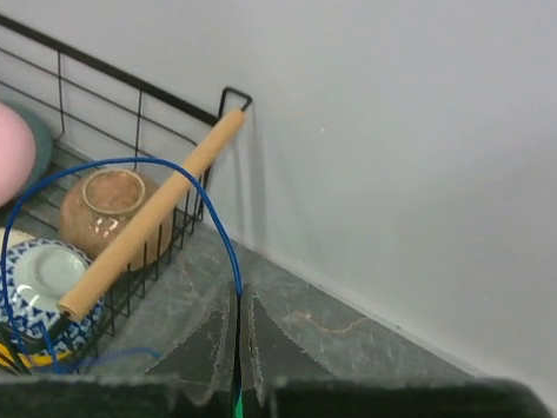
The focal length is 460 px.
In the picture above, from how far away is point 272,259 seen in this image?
587 mm

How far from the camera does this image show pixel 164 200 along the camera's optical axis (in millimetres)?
348

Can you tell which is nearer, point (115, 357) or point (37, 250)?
point (37, 250)

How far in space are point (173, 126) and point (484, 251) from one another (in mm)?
359

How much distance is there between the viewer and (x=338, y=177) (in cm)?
48.5

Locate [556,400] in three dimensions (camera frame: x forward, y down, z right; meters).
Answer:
(0.542, 0.224, 0.323)

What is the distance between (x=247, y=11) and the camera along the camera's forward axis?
1.367 feet

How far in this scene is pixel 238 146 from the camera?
1.688 ft

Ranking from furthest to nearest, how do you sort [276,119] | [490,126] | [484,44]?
[276,119] > [490,126] > [484,44]

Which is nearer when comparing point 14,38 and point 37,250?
point 37,250

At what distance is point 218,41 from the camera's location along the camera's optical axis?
447 mm

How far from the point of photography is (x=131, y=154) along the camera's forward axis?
587 millimetres

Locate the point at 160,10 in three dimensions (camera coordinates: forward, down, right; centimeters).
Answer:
(45.1, -19.4, -11.5)

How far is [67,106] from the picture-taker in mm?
583

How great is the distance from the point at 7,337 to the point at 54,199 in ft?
0.76

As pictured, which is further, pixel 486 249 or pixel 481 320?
pixel 481 320

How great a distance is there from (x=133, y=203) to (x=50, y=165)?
7.18 inches

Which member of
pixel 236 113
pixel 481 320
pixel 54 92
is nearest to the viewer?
pixel 236 113

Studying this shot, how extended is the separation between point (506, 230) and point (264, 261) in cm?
27.3

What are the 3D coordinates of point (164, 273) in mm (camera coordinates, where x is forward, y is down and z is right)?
(532, 76, -135)

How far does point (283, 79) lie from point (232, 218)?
0.675 ft

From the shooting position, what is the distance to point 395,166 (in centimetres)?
45.1

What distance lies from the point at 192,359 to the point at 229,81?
0.42 m
